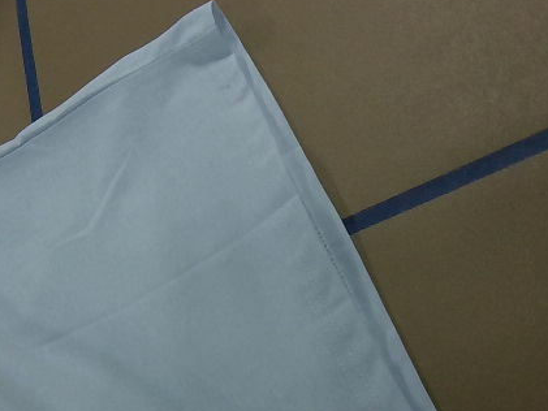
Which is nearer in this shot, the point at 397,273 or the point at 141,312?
the point at 397,273

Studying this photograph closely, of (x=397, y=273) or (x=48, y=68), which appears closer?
(x=397, y=273)

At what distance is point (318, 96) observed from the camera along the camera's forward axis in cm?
35.3

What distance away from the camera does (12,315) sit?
1.241 ft

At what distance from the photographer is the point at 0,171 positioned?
16.96 inches

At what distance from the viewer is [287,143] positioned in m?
0.349

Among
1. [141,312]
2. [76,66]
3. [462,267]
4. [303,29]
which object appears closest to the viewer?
[462,267]

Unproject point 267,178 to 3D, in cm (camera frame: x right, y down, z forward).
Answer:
(-0.4, -1.5, 34.5)

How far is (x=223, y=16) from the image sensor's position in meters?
0.401

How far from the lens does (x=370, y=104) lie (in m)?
0.339

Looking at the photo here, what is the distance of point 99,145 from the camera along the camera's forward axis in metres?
0.403

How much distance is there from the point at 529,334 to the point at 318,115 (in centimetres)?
16.1

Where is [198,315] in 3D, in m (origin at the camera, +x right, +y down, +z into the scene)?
(-0.042, 0.061, 0.328)

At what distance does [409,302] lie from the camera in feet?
0.958

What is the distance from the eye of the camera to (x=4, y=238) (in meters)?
0.405

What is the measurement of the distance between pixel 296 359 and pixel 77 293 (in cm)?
15.0

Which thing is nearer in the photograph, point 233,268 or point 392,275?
point 392,275

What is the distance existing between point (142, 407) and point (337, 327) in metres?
0.116

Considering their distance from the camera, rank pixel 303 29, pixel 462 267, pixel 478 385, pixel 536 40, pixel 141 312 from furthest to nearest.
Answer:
1. pixel 303 29
2. pixel 141 312
3. pixel 536 40
4. pixel 462 267
5. pixel 478 385

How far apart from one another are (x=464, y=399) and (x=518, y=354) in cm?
3.1

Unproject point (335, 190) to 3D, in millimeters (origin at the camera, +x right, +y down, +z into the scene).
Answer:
(33, -8, 328)

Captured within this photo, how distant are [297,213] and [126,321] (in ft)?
0.386

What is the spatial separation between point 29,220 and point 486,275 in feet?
0.957
